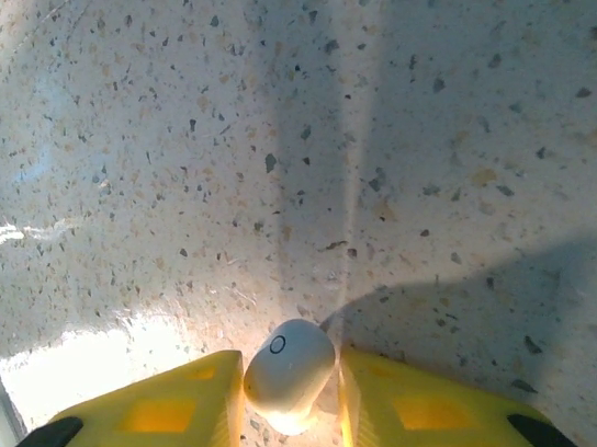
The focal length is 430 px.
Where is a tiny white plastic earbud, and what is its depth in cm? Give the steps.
Pixel: (289, 371)
Opposite edges: (270, 424), (306, 321)
Apparent span = √((306 − 270)² + (424 − 321)²) = 109 px
True span ≈ 2.3 cm
Distance = focal length × true span / apparent span = 430 × 2.3 / 109 = 9.1 cm
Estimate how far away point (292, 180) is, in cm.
9.7
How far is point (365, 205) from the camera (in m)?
0.088
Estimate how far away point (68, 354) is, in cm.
16.8
